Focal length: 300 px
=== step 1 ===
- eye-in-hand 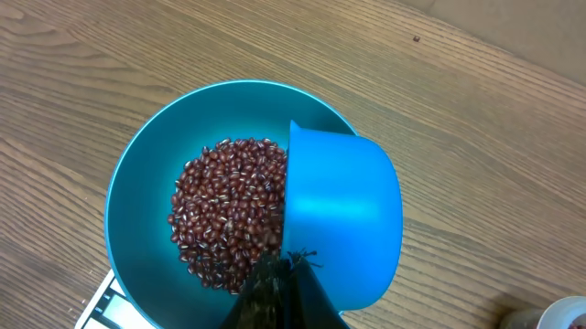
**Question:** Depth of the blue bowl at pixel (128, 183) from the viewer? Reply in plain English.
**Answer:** Around 18.5cm.

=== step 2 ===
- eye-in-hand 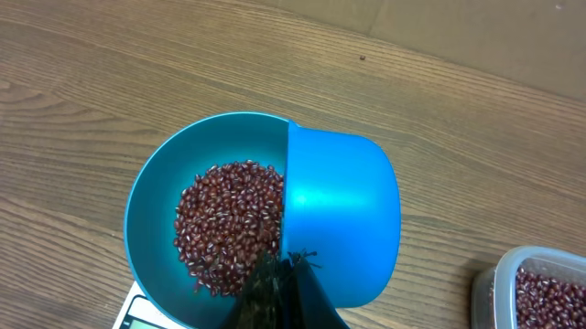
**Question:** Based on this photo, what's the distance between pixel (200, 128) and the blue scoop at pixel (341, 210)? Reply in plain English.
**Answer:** My estimate is 17.4cm.

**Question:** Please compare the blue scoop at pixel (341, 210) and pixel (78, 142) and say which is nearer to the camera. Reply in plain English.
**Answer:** The blue scoop at pixel (341, 210), by the look of it.

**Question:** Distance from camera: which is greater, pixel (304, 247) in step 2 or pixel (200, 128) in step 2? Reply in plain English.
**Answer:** The more distant is pixel (200, 128) in step 2.

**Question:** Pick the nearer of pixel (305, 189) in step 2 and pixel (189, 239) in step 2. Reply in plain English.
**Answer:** Pixel (305, 189) in step 2, by the look of it.

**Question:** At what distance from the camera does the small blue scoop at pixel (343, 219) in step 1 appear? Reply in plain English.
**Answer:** Close to 10.5cm.

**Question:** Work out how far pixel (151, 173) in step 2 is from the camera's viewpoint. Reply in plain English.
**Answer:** Close to 22.7cm.

